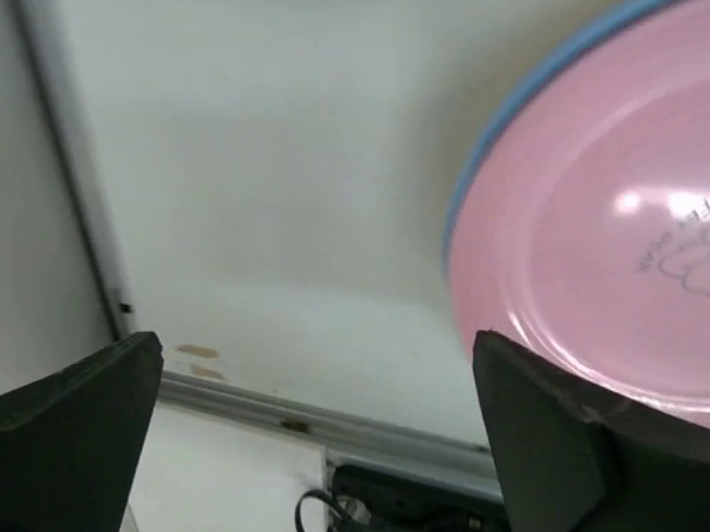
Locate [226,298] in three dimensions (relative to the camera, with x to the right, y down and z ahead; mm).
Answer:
(-77, 20, 330)

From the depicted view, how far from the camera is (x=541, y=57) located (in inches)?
8.48

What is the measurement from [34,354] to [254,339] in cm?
17.5

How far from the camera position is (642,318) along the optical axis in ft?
0.791

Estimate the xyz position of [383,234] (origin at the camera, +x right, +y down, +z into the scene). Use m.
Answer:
(0.014, -0.015, 0.276)

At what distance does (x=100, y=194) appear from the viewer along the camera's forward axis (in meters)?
0.318

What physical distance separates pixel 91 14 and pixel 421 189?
0.177 metres

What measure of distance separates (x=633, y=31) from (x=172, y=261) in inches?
10.09

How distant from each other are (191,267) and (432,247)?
145 millimetres

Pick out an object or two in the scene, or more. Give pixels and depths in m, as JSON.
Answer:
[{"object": "pink plate", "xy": [627, 188], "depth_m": 0.217}]

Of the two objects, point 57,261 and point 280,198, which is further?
point 57,261

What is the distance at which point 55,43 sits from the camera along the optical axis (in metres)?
0.275

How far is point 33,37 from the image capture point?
28.4 cm

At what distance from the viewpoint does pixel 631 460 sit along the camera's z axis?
7.0cm

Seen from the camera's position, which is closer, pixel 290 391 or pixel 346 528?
pixel 290 391

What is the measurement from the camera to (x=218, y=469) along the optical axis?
42.0cm

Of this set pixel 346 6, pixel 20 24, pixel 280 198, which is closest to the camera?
pixel 346 6

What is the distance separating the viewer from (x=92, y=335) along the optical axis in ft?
1.410
